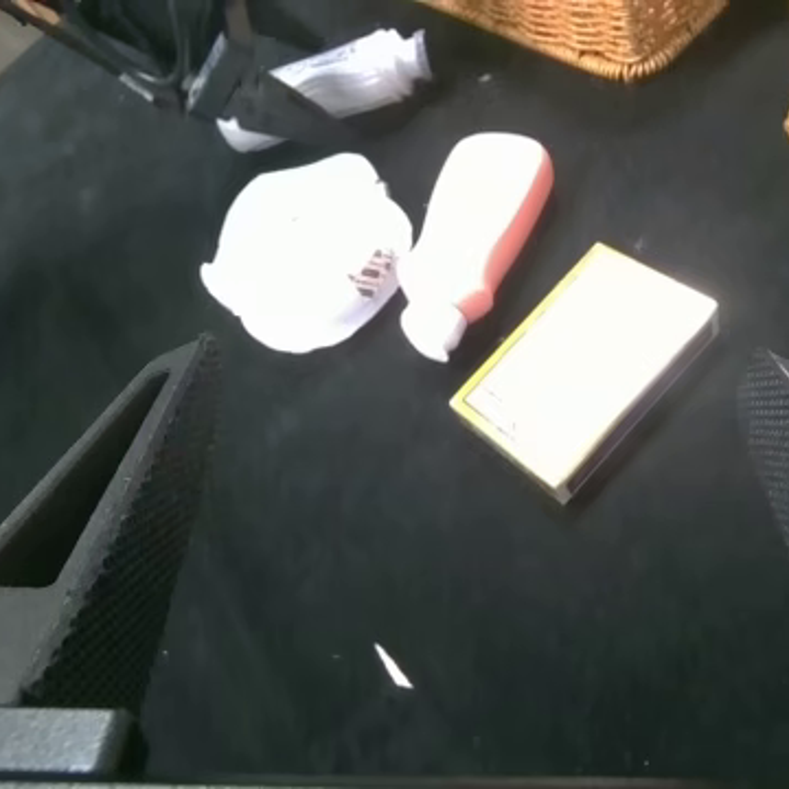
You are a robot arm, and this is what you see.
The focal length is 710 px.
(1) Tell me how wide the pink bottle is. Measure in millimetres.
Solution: 45 millimetres
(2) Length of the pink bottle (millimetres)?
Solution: 111 millimetres
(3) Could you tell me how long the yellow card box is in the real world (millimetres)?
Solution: 96 millimetres
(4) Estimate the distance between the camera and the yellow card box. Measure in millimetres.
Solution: 280 millimetres
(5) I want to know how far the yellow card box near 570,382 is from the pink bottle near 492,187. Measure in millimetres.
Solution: 107 millimetres
